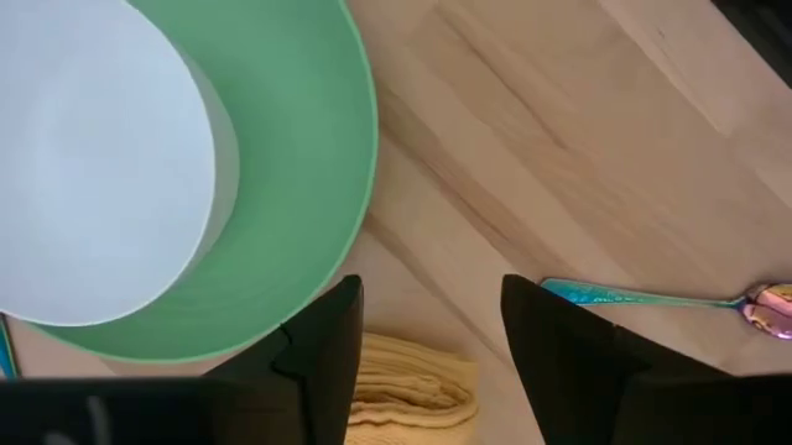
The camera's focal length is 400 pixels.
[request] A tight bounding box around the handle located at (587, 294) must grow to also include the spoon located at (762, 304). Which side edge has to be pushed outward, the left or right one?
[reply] right
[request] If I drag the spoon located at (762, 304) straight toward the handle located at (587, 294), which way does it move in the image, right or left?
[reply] left
